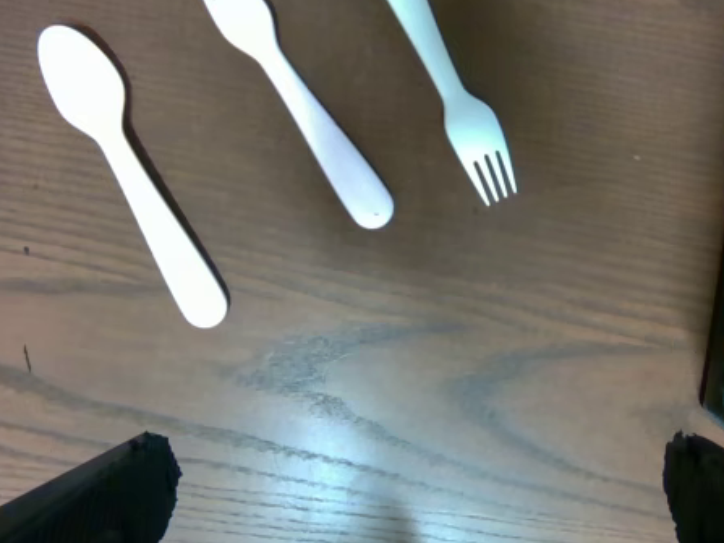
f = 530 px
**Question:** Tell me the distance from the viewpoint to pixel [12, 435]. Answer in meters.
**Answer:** 0.281m

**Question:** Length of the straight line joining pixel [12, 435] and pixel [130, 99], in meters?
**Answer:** 0.179m

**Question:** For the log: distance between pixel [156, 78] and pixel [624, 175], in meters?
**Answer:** 0.245m

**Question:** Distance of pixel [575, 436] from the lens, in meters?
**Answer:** 0.265m

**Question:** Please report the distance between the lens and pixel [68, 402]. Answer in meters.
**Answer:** 0.279m

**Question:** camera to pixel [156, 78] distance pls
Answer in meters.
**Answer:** 0.277m

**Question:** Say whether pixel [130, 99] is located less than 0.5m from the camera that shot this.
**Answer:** yes

